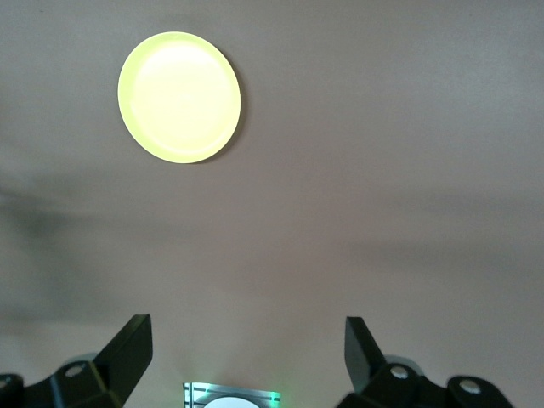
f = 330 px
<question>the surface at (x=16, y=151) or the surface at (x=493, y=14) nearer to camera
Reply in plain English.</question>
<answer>I'd say the surface at (x=493, y=14).</answer>
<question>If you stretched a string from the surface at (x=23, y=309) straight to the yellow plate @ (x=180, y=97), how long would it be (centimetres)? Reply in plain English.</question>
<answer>Estimated: 52.3 cm.</answer>
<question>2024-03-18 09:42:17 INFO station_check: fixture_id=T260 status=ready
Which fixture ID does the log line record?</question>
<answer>The log line records fixture ID T260.</answer>
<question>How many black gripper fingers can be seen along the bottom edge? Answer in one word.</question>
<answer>Two</answer>
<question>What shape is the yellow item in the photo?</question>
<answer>The yellow item is round.</answer>
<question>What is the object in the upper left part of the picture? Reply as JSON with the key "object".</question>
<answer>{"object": "plate"}</answer>
